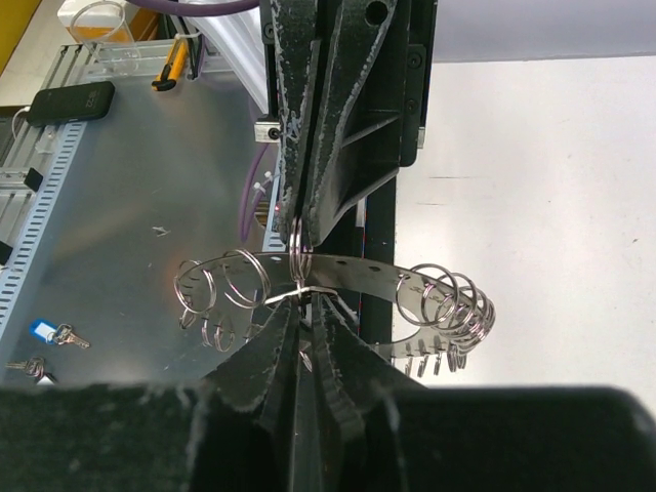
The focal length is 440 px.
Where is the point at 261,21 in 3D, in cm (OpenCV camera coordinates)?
(-2.9, -9.8, 19.1)

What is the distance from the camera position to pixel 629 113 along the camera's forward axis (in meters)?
0.596

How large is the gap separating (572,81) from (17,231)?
818 millimetres

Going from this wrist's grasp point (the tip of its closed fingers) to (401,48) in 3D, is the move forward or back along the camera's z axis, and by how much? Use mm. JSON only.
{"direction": "forward", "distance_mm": 28}

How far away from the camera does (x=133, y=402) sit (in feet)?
0.105

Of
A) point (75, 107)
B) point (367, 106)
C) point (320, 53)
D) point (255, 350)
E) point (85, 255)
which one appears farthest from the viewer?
point (75, 107)

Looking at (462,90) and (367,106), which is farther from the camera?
(462,90)

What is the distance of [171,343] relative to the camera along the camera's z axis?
521 mm

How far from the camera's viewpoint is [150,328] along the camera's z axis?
532 millimetres

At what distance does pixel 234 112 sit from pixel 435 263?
381 mm

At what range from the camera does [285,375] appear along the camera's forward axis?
9.5 cm

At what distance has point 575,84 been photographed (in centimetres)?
62.6

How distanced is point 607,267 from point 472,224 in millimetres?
152

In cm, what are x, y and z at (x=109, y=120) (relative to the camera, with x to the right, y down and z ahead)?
(-35.3, -20.2, 69.6)

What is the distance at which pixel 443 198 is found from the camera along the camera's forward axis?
1.867 feet

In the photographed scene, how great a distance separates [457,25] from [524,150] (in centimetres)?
22.0

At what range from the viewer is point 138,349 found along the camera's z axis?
0.523 meters

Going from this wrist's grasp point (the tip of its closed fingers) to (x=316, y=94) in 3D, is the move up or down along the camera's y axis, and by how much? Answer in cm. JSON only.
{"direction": "up", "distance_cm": 7.1}

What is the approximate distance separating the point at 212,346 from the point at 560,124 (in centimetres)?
53.2

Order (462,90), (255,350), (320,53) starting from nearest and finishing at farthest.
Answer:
(255,350) < (320,53) < (462,90)

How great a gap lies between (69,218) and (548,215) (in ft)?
2.110

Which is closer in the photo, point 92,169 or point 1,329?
point 1,329

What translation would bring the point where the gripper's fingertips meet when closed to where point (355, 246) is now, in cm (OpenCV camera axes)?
(4.1, -1.8, 40.3)

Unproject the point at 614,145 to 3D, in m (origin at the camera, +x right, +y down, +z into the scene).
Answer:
(0.364, -0.129, 0.577)

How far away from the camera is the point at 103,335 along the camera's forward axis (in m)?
0.534

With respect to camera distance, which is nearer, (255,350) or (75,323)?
(255,350)

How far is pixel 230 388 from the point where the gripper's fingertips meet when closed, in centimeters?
7.6
